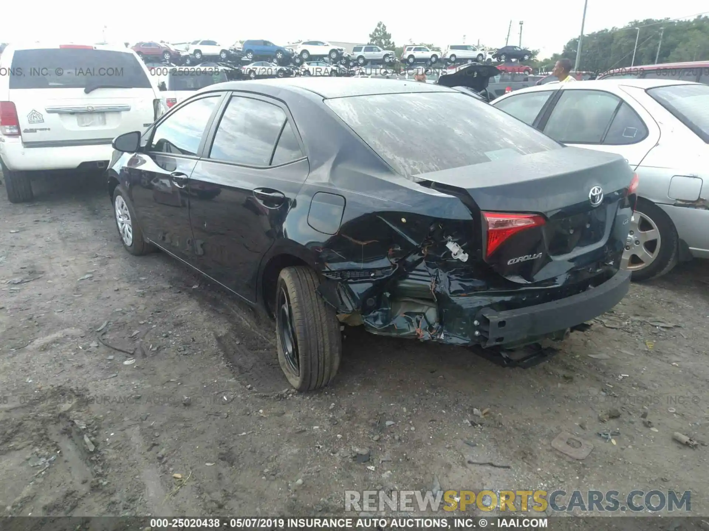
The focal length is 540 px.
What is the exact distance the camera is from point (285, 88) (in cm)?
330

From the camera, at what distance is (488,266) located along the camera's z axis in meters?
2.43

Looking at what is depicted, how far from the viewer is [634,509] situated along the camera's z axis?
7.45 feet

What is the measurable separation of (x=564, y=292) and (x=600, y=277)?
35 centimetres

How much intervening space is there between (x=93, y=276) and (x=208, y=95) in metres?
2.10

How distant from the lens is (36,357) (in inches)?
139

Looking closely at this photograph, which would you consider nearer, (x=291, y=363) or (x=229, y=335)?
(x=291, y=363)

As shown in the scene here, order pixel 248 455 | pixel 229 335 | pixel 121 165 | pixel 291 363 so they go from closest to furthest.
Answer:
pixel 248 455, pixel 291 363, pixel 229 335, pixel 121 165

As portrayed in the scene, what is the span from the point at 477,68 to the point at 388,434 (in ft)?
30.6

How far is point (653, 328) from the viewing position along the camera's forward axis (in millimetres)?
3811

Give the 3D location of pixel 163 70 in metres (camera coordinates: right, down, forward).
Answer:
(-5.48, -5.60, 15.47)

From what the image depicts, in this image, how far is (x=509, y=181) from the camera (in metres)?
2.48

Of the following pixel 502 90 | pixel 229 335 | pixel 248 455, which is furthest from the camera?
pixel 502 90

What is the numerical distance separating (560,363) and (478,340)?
1.13 meters

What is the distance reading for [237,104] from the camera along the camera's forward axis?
11.9 ft

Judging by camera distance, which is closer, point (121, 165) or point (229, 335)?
point (229, 335)

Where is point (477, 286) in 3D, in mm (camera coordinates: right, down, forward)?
(566, 98, 2486)

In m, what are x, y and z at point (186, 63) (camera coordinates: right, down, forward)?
(-10.76, -12.96, 34.50)

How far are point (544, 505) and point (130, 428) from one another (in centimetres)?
206

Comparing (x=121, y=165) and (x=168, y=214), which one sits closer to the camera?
(x=168, y=214)

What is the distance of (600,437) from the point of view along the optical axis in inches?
106

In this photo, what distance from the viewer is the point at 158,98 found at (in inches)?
293

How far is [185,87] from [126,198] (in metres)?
9.60
